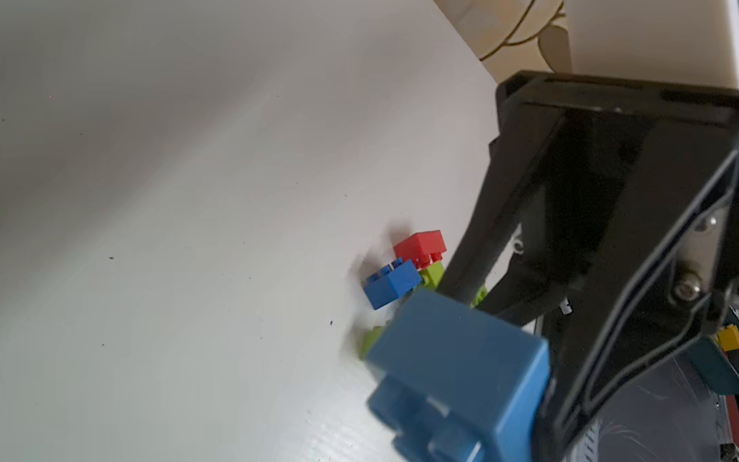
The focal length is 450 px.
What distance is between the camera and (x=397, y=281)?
34.7 centimetres

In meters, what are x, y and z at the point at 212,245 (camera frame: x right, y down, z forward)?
(-0.093, 0.009, 0.313)

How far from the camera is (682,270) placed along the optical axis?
0.12m

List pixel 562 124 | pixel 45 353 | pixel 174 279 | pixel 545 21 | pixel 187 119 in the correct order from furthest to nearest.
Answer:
1. pixel 545 21
2. pixel 187 119
3. pixel 174 279
4. pixel 45 353
5. pixel 562 124

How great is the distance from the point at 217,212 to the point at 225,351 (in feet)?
0.28

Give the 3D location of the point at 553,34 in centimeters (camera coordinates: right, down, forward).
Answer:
(27.8, -27.8, 64.1)

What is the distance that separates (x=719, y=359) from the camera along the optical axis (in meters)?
0.66

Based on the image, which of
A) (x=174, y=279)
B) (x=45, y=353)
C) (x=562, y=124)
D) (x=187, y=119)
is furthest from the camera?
(x=187, y=119)

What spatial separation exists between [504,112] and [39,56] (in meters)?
0.28

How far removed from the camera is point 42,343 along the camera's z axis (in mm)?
252

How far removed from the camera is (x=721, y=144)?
100 mm

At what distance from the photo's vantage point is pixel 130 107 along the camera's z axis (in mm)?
320

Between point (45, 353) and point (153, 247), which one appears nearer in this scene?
point (45, 353)

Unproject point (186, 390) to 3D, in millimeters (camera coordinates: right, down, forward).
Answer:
(-95, 82, 275)

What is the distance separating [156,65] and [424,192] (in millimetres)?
229

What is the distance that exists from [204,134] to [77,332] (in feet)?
0.46

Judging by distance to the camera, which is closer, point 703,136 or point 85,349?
point 703,136

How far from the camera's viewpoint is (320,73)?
16.90 inches

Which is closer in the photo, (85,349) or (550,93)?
(550,93)

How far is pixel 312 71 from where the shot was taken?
42.5cm

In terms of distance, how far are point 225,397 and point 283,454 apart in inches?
1.86

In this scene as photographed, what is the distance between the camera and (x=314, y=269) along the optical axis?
0.35m

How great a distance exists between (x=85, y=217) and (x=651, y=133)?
281 millimetres
